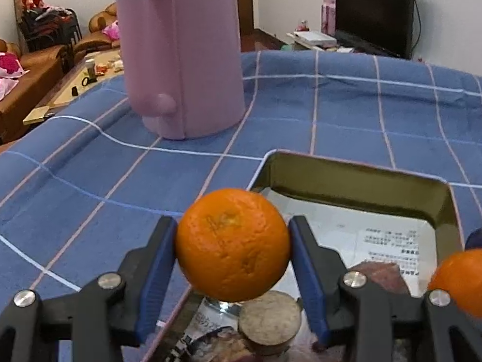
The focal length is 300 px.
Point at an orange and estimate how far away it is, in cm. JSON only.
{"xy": [231, 236], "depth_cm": 10.0}
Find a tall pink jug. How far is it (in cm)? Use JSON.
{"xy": [177, 2], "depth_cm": 26.4}
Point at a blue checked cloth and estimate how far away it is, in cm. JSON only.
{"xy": [53, 214], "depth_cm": 22.9}
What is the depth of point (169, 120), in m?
0.33
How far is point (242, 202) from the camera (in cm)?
11.1
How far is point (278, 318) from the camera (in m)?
0.13
